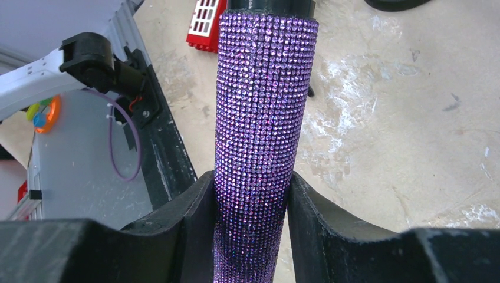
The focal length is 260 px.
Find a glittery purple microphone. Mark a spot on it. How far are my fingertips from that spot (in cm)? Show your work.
Where the fingertips would meet: pixel (251, 190), depth: about 14.8 cm
Glittery purple microphone: pixel (266, 39), depth: about 8.9 cm
Ahead = object depth - fingertip depth = 8.9 - 14.8 = -5.9 cm
Right of the fingertips: about 0.6 cm
Down from the fingertips: about -6.3 cm
Total distance = sqrt(ahead^2 + right^2 + down^2) = sqrt((-5.9)^2 + 0.6^2 + (-6.3)^2) = 8.7 cm
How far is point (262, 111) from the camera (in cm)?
9.9
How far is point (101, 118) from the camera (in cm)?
61.9
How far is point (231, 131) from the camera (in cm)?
10.6
